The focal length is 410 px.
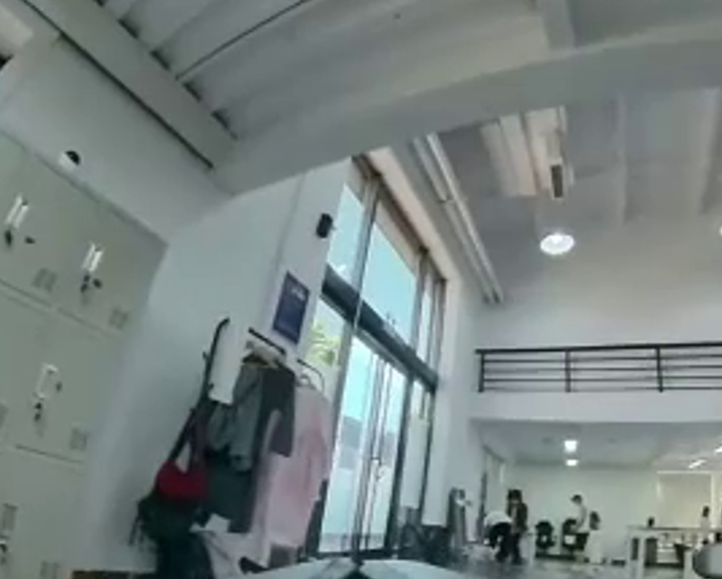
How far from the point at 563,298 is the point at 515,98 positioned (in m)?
6.464

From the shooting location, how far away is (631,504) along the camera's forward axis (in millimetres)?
5704

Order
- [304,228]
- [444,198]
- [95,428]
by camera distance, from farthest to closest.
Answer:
[444,198] > [304,228] > [95,428]

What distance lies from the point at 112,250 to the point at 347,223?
10.850 feet

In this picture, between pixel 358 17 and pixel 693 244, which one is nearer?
pixel 358 17

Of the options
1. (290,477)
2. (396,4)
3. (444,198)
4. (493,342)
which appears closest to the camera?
(396,4)

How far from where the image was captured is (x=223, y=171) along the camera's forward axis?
7.867 feet

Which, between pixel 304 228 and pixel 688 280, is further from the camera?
pixel 688 280

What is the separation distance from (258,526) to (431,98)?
2.256 metres

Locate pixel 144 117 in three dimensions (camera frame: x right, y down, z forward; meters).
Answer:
(-1.147, -0.962, 2.040)

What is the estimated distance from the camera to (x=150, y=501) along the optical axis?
1.561 meters

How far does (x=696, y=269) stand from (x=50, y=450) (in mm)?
8681

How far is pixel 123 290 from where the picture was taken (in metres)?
1.369

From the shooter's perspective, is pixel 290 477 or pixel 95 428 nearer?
pixel 95 428

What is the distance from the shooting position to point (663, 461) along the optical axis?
5766mm

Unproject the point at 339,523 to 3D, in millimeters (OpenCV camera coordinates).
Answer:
(-212, 2348, 3684)

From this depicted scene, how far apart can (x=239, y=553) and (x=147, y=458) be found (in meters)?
0.868

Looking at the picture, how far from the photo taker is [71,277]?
1200 mm

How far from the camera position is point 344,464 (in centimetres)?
393.7

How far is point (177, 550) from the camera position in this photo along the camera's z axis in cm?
151.4

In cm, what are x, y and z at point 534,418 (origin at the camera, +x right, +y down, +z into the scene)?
(304.6, 216.8, 660.1)

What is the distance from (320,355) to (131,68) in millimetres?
2753

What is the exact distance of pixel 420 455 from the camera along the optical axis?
18.706 ft
